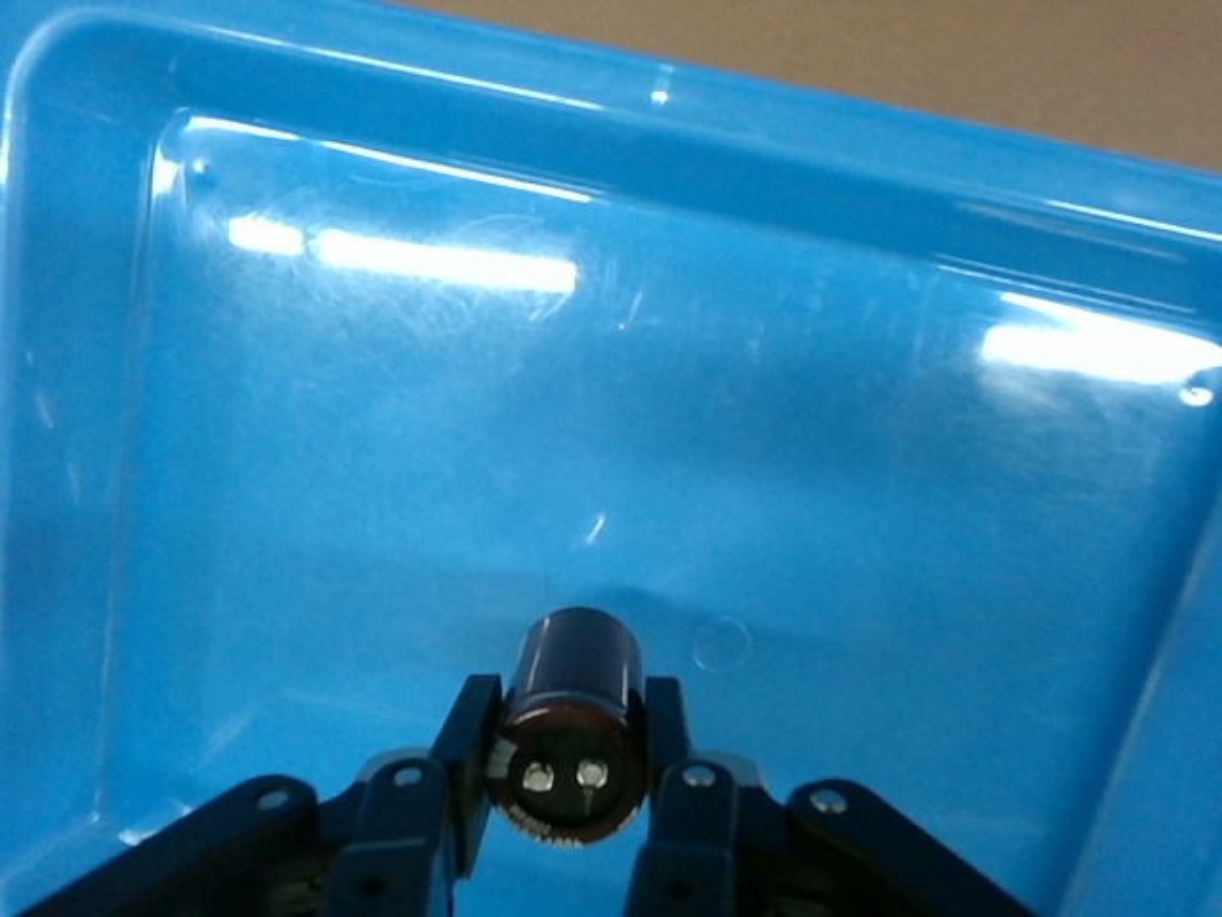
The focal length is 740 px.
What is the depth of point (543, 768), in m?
0.13
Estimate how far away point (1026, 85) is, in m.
0.17
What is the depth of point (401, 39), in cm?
15.5
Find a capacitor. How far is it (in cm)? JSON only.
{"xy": [566, 759], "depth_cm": 13.4}
